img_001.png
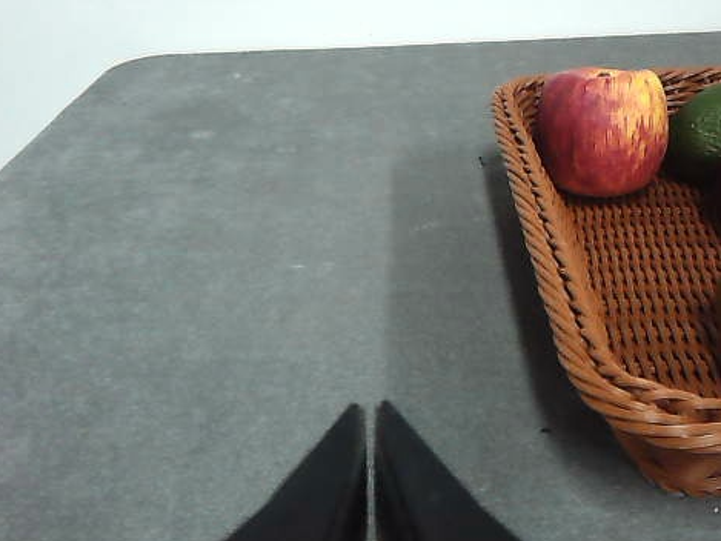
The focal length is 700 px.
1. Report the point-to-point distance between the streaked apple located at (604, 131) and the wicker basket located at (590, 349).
178 mm.
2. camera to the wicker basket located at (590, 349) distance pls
218 mm.
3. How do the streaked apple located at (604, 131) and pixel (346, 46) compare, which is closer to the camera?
The streaked apple located at (604, 131).
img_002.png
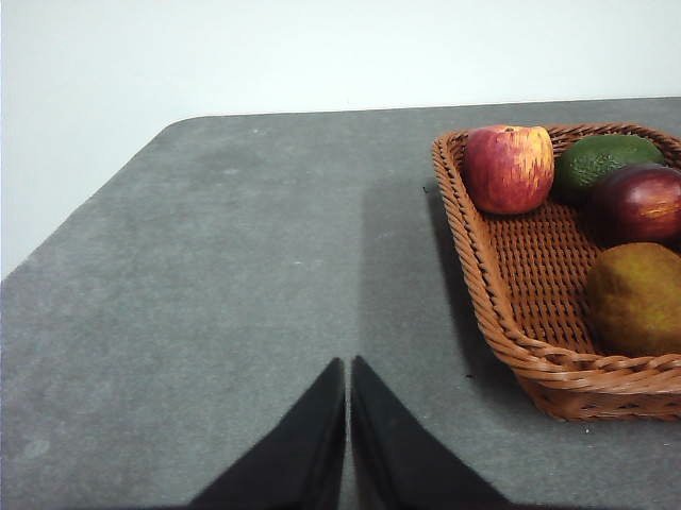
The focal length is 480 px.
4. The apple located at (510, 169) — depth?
361 mm.
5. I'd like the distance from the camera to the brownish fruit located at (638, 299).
239 mm.
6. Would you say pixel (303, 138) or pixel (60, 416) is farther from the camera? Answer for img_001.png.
Pixel (303, 138).
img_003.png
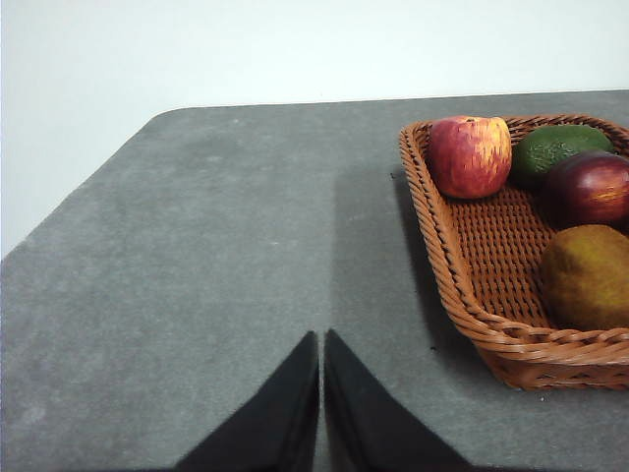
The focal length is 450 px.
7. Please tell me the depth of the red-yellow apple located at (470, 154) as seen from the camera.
361 mm.
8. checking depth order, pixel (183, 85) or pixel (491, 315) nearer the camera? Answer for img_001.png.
Pixel (491, 315).
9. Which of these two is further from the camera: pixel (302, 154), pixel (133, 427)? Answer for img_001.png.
Pixel (302, 154).
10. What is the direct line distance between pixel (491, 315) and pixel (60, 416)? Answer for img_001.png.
192 mm.
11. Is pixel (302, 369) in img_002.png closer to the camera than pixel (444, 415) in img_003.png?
No.
